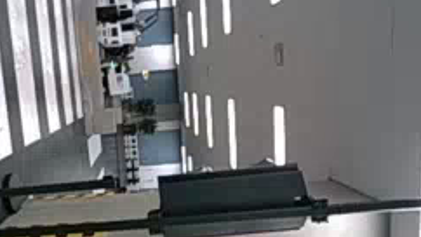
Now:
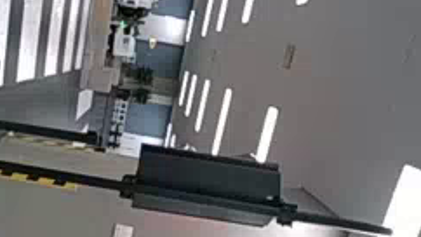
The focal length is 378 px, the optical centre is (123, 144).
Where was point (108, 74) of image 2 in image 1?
[111, 114]
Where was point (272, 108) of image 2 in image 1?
[277, 108]
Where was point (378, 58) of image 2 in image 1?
[365, 35]
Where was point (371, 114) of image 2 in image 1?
[375, 89]
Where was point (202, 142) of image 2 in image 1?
[218, 157]
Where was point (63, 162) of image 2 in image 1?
[87, 213]
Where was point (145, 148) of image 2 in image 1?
[162, 181]
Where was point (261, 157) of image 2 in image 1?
[280, 159]
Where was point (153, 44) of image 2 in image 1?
[147, 75]
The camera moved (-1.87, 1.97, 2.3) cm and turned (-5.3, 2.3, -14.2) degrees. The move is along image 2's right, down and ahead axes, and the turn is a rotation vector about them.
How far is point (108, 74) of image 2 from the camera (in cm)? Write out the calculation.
Same point in image 1: (111, 114)
Lens distortion: small
With the camera's turn undone = (111, 114) rotated by (5.3, -2.3, 14.2) degrees = (108, 75)
Shift in y = 75 − 74 = 1 px, too small to triangulate
Depth ≈ 755.1 cm
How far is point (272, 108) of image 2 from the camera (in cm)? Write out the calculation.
Same point in image 1: (277, 108)
Lens distortion: small
With the camera's turn undone = (277, 108) rotated by (5.3, -2.3, 14.2) degrees = (269, 111)
Shift in x = 269 − 272 = -3 px, too small to triangulate
Depth ≈ 446.5 cm
